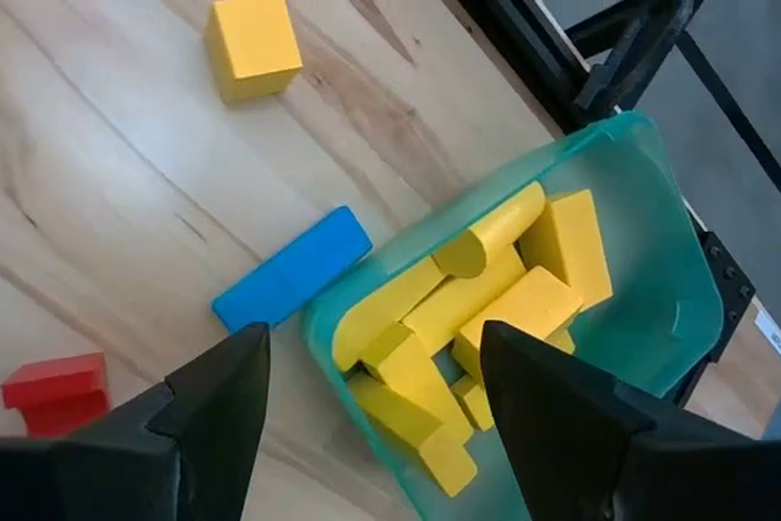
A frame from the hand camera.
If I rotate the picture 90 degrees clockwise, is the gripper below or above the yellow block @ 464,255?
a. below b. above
b
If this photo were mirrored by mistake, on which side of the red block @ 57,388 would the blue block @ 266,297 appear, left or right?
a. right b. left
b
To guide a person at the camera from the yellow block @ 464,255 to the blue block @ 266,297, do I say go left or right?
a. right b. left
b
